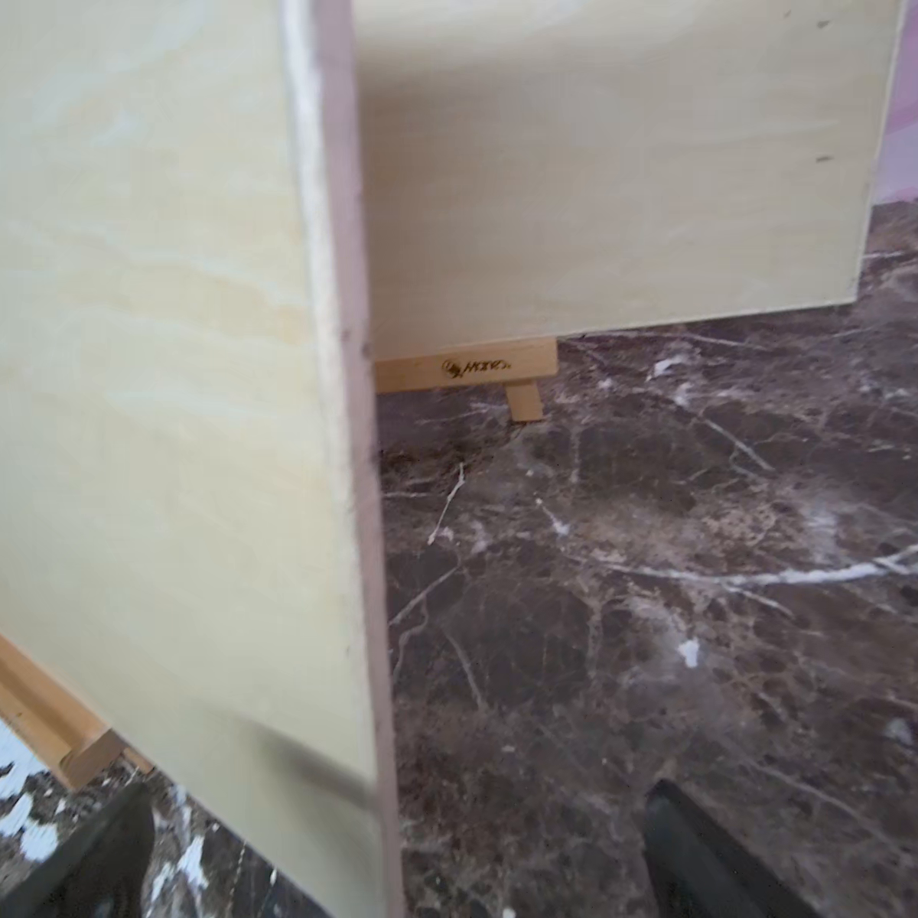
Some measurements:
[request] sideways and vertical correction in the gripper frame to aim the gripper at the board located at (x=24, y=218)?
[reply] Left 69 millimetres and up 83 millimetres
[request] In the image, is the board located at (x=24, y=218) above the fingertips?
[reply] Yes
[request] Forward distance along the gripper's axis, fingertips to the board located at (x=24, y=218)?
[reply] 35 millimetres
